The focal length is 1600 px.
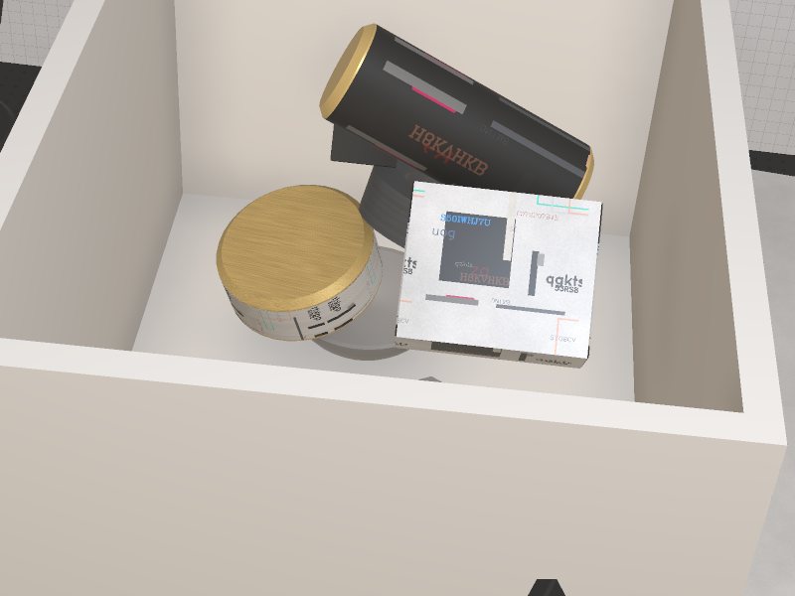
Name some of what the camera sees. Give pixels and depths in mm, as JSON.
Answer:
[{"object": "can", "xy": [448, 121], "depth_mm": 776}]

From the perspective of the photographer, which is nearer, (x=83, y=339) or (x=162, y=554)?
(x=162, y=554)

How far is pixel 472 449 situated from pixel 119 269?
1.061 ft

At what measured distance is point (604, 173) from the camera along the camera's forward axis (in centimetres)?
94.0

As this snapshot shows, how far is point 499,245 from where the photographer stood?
0.759 m

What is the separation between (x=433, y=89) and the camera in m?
0.775

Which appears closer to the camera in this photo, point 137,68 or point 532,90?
point 137,68

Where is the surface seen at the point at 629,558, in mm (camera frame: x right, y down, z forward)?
(84, 94, 577)

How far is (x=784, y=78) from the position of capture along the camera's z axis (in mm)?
1262

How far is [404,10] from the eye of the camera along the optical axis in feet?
2.893

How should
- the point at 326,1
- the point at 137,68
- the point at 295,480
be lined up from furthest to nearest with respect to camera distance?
the point at 326,1, the point at 137,68, the point at 295,480

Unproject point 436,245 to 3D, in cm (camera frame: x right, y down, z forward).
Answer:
(1.9, -2.5, 75.9)

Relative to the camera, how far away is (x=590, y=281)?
0.756 metres

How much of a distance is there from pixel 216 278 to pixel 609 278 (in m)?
0.229

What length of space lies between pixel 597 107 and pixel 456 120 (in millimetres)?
160

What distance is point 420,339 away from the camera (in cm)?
75.0

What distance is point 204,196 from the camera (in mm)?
977

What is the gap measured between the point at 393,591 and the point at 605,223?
414 millimetres
